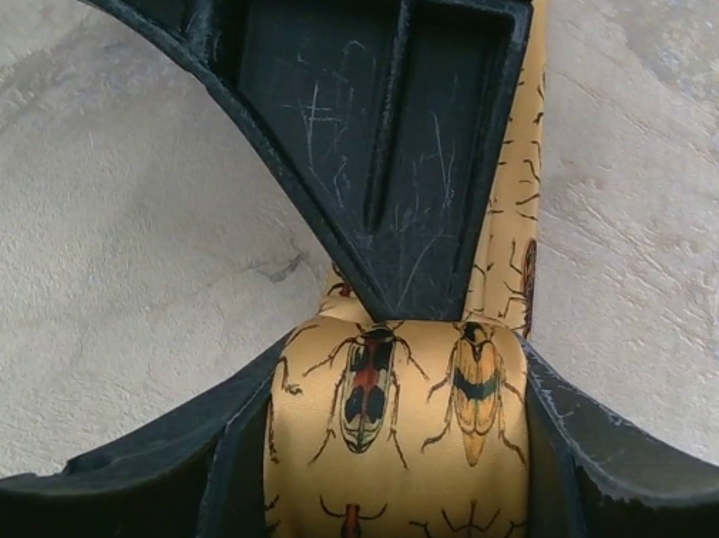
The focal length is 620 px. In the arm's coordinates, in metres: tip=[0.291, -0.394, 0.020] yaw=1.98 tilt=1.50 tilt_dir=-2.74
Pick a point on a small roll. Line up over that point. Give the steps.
Small roll: at (397, 443)
Going straight down, the gripper lands at: (407, 360)
Offset right in the image ≈ -0.001 m
Offset up in the image ≈ -0.037 m
Image right, in the arm's axes = (cos(yaw), sin(yaw)) = (cos(1.98), sin(1.98)) = (-0.398, 0.917)
Image up, in the arm's axes = (-sin(yaw), cos(yaw)) = (-0.917, -0.398)
Move = offset right × image right + offset up × image up = -0.001 × (-0.398, 0.917) + (-0.037) × (-0.917, -0.398) = (0.034, 0.014) m
New position = tip + move = (0.291, -0.394) + (0.034, 0.014) = (0.325, -0.380) m
Length of the move = √(0.034² + 0.014²) = 0.037 m
Lined up already (within 0.02 m)? 0.037 ≥ 0.02, so no
